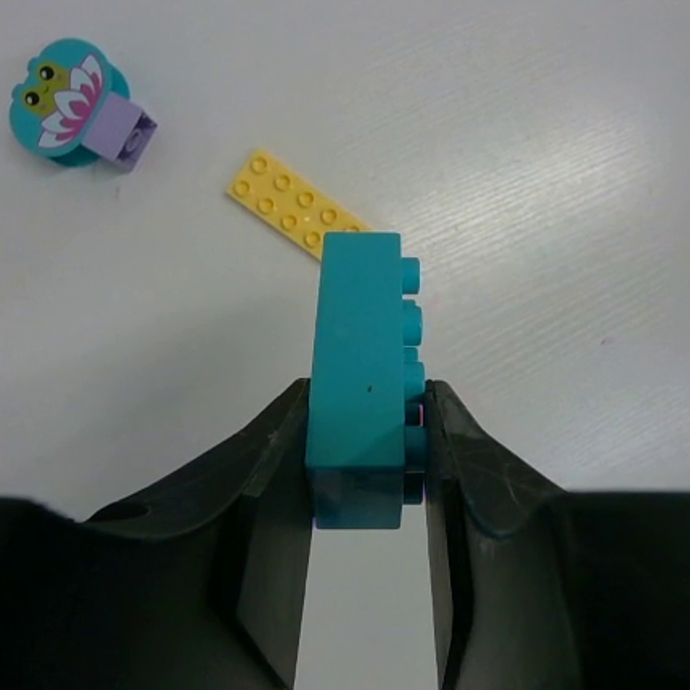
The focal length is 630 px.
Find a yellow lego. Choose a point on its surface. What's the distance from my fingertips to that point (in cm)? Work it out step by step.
Where the fingertips would meet: at (368, 393), depth: about 14.9 cm
Yellow lego: at (266, 187), depth: about 35.4 cm
Forward = object depth - fingertip depth = 35.4 - 14.9 = 20.5 cm
Right of the fingertips: about -6.6 cm
Down from the fingertips: about -9.3 cm
Total distance = sqrt(forward^2 + right^2 + down^2) = sqrt(20.5^2 + (-6.6)^2 + (-9.3)^2) = 23.5 cm
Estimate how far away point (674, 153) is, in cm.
38.5
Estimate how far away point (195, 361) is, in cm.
36.0
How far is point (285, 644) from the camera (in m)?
0.100
